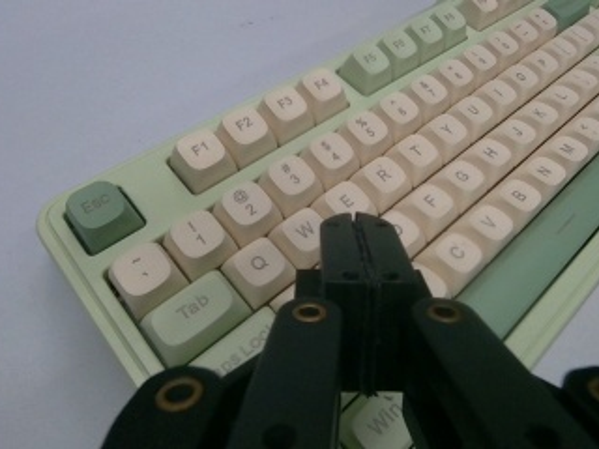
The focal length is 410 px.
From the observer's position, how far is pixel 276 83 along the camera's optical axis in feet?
0.731

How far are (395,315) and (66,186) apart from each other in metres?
0.162

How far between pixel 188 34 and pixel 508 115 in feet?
0.609

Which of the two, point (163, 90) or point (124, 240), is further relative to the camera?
point (163, 90)

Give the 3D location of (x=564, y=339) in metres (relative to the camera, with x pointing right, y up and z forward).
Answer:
(0.098, -0.043, 0.147)

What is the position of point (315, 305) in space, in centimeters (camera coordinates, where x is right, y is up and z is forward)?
(0.3, -1.4, 7.1)

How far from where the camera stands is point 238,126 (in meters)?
0.149

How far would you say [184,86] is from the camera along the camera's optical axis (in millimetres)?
219

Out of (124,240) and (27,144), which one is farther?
(27,144)

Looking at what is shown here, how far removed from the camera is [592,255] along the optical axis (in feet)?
0.464

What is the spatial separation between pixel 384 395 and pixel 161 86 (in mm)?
191

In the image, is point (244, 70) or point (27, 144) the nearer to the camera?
point (27, 144)

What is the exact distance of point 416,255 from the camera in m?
0.137

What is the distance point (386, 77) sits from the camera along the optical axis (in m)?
0.177

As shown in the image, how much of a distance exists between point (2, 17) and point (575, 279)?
0.329 m

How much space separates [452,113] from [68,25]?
230 millimetres

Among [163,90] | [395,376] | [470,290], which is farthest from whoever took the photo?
[163,90]

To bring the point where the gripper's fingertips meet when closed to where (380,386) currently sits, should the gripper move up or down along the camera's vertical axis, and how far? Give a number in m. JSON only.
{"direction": "down", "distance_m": 0.023}

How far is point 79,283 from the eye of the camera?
12.5 cm

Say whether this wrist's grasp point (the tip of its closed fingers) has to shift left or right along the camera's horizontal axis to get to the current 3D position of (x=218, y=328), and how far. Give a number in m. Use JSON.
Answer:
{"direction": "left", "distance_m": 0.036}

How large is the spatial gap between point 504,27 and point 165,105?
18.2 centimetres

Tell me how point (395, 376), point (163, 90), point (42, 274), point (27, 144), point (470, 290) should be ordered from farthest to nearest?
point (163, 90)
point (27, 144)
point (42, 274)
point (470, 290)
point (395, 376)

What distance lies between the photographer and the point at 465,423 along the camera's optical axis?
49 millimetres

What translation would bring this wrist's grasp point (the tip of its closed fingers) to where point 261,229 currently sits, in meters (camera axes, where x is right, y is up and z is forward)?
(-0.025, 0.006, 0.021)

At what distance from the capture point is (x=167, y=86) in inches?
8.60

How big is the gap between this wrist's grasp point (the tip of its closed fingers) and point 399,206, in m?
0.040

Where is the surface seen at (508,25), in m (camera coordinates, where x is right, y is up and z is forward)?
(0.110, 0.106, 0.210)
